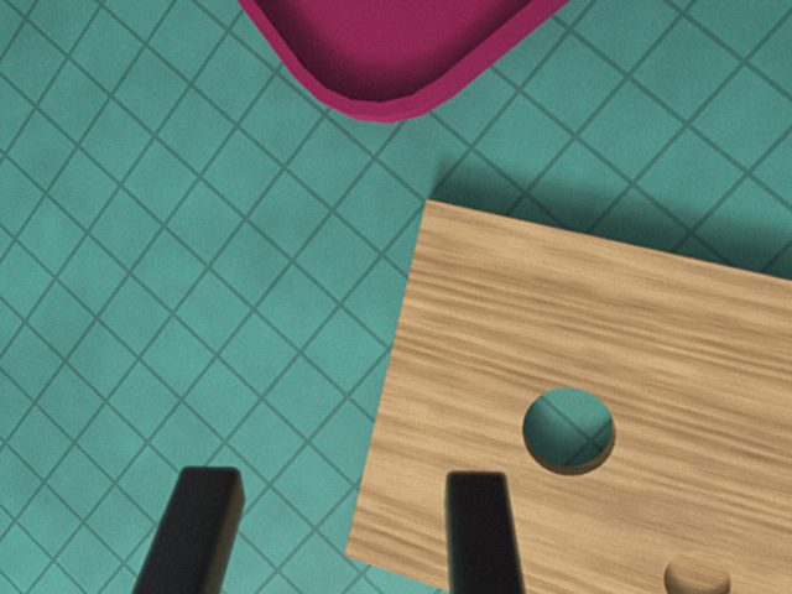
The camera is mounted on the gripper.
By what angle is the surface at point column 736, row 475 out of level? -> 0 degrees
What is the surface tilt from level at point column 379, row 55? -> 0 degrees
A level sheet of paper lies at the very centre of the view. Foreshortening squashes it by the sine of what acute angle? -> 76 degrees
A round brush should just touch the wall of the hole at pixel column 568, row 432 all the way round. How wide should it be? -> 3.0cm
